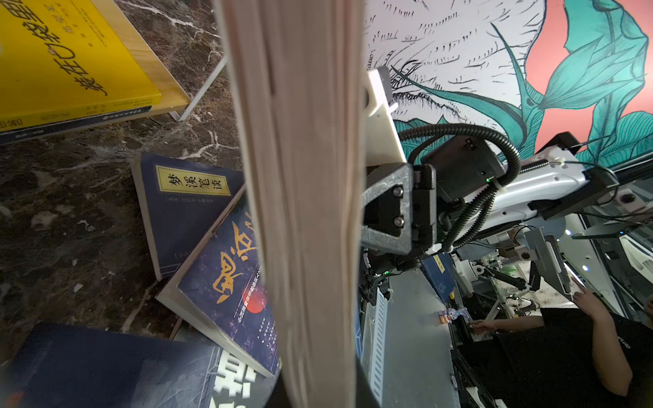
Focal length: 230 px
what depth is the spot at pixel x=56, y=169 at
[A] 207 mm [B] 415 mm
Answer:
[A] 207 mm
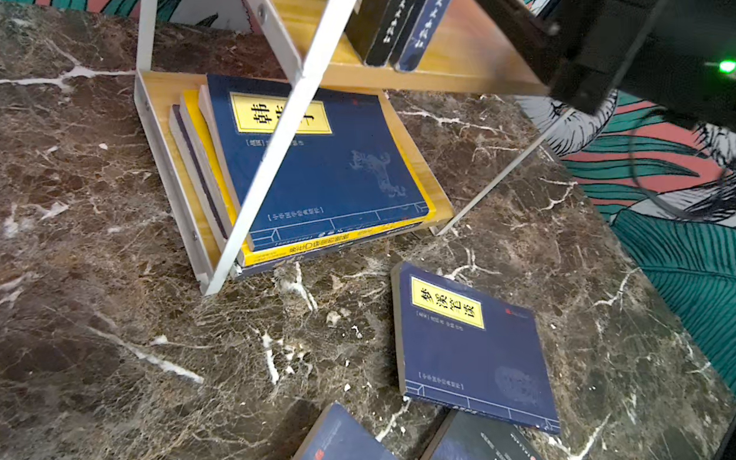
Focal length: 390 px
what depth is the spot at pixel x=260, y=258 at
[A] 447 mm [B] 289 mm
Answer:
[B] 289 mm
